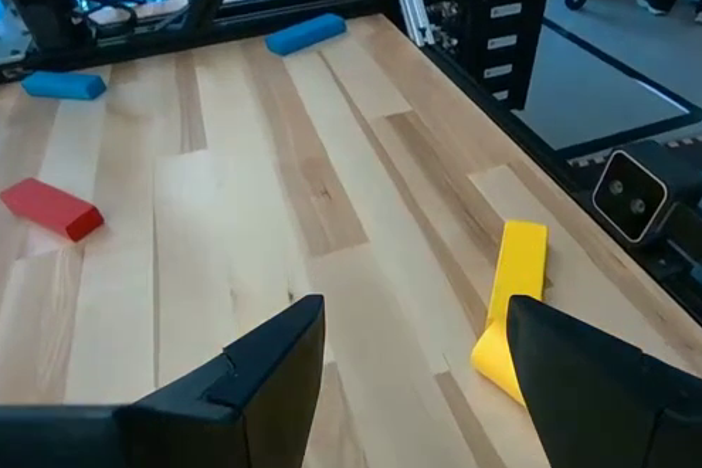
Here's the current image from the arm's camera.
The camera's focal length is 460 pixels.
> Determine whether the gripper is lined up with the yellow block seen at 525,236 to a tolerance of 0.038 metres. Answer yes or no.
No
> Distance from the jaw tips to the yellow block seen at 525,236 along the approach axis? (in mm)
156 millimetres
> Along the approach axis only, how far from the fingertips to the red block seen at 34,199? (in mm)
210 millimetres
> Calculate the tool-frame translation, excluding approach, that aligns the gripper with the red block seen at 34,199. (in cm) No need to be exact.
Left 25 centimetres / down 3 centimetres
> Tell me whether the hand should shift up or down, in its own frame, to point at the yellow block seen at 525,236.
Down
